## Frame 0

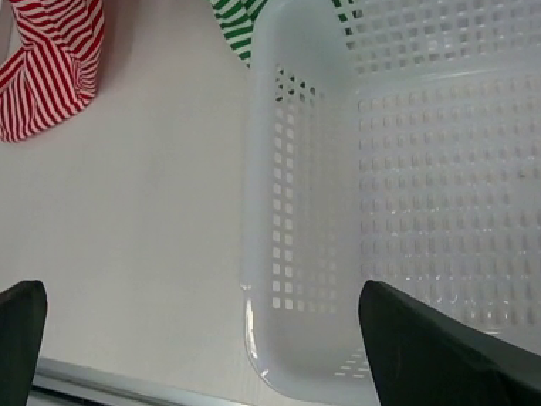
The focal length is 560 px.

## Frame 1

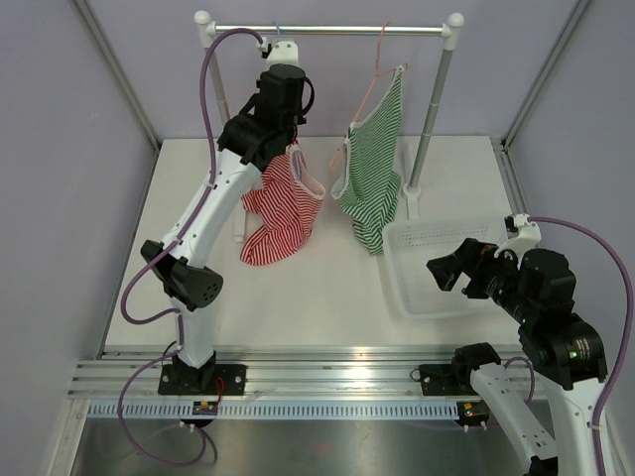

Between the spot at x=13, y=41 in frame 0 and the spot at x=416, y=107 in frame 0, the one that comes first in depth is the spot at x=416, y=107 in frame 0.
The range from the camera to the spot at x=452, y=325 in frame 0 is 108 mm.
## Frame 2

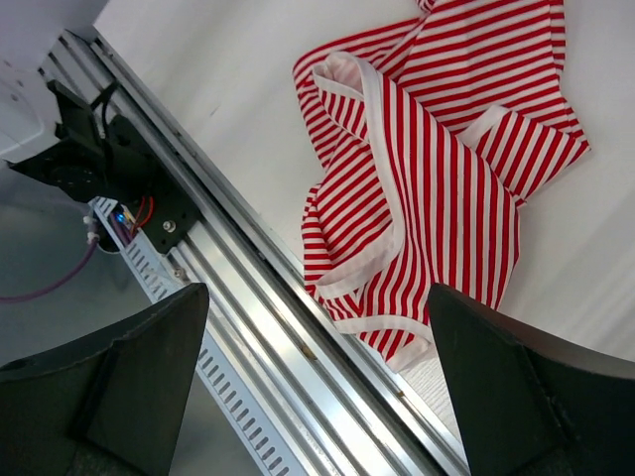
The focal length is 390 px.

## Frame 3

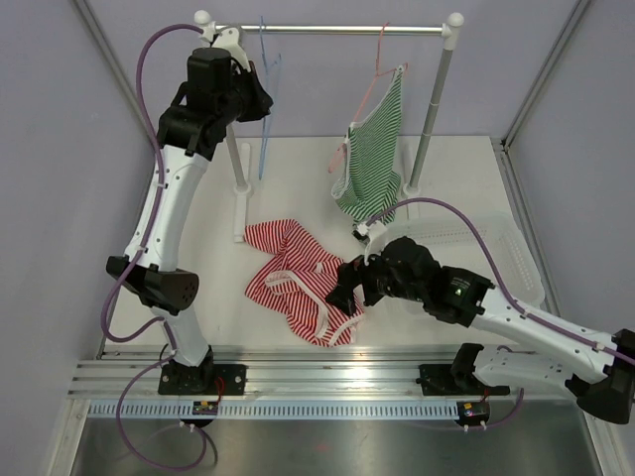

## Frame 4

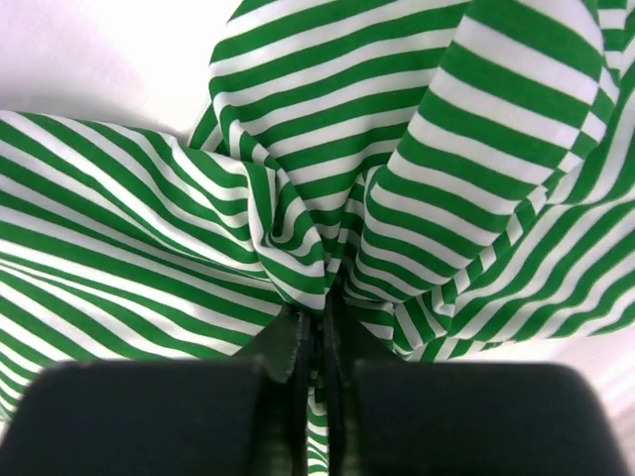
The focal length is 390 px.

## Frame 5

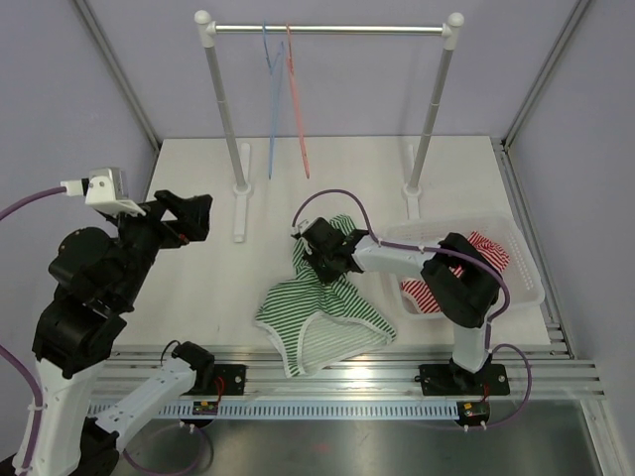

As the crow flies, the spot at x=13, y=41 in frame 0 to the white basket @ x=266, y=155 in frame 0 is 432 mm.
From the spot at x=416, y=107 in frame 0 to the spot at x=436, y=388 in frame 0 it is 351 mm.
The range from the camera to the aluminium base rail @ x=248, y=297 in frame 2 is 402 mm.
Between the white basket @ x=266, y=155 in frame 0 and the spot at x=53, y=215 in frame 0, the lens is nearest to the white basket @ x=266, y=155 in frame 0.
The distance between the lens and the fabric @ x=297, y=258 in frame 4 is 119 mm.
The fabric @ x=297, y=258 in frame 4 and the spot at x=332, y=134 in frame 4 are 39 mm apart.
